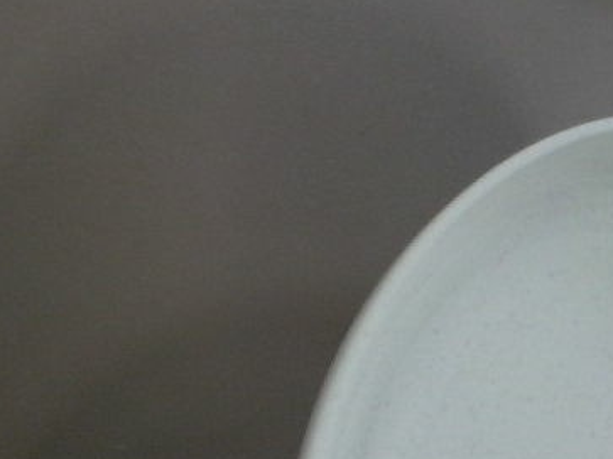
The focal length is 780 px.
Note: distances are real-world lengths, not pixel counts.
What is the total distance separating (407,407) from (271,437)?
0.200 feet

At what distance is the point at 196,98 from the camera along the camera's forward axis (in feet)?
0.742

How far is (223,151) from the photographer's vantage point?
0.230 meters

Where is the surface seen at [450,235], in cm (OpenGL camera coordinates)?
(3.3, -0.1, -18.6)

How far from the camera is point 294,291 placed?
24.0 cm

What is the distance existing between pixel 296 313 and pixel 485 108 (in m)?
0.096

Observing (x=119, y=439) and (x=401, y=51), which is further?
(x=401, y=51)

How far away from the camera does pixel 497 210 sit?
0.629 ft

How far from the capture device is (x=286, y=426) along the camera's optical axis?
0.783ft

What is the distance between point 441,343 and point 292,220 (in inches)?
2.59

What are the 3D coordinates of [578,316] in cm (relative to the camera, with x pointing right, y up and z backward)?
(6.9, -2.2, -21.0)

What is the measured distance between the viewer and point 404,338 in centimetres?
18.7

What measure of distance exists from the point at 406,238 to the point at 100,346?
0.102 m

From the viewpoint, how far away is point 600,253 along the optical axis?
0.693 ft

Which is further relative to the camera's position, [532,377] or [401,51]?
[401,51]

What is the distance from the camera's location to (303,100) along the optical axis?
241 mm

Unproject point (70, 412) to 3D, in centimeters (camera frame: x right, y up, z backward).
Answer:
(-6.4, -5.0, -21.1)

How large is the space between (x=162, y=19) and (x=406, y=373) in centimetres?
11.9

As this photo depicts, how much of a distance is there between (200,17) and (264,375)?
0.354 ft

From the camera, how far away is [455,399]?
7.70 inches

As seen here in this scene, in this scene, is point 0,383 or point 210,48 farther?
point 210,48

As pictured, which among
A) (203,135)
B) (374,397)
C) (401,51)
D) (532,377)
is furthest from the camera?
(401,51)

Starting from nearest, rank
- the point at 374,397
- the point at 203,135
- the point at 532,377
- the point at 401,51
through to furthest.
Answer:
the point at 374,397
the point at 532,377
the point at 203,135
the point at 401,51
